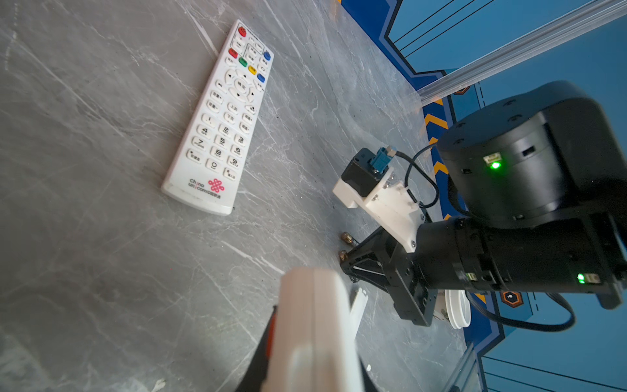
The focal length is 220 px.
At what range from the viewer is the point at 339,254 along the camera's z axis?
28.5 cm

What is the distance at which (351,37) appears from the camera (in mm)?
438

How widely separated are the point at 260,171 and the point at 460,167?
6.62 inches

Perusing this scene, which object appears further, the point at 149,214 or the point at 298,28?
the point at 298,28

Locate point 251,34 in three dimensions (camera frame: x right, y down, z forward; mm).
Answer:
(-56, -154, 229)

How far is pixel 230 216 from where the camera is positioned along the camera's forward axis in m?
0.193

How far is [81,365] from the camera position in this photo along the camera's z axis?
0.389ft

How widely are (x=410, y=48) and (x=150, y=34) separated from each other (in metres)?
0.646

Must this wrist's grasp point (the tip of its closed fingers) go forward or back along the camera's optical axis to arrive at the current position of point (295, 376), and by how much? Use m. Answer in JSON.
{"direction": "back", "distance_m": 0.036}

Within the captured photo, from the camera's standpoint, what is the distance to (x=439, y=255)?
191 millimetres

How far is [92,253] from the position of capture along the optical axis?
5.10 inches

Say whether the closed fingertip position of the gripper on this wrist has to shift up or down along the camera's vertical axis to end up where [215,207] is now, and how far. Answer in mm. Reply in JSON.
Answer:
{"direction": "up", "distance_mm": 40}

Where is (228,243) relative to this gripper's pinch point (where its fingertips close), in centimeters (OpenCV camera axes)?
(-6.5, -1.0, 9.3)

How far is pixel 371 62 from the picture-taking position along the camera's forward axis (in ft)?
1.599

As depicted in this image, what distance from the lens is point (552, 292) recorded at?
14.9 centimetres

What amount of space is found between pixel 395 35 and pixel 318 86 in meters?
0.385

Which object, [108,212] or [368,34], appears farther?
[368,34]

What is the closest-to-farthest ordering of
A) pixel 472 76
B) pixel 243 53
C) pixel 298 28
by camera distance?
pixel 243 53
pixel 298 28
pixel 472 76

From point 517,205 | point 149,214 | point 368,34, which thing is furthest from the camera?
point 368,34

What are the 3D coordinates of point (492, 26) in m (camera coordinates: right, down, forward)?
(0.473, -0.391, 0.555)

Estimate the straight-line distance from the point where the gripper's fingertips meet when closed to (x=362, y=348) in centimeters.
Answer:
24.6

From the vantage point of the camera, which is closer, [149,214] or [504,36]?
[149,214]

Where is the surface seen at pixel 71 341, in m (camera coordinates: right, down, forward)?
(-0.126, 0.075, 0.118)

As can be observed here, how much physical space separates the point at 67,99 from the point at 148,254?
4.01 inches

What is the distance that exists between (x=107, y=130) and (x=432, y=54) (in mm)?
766

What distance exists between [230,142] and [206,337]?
0.140 m

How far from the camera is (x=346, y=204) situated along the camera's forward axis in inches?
8.42
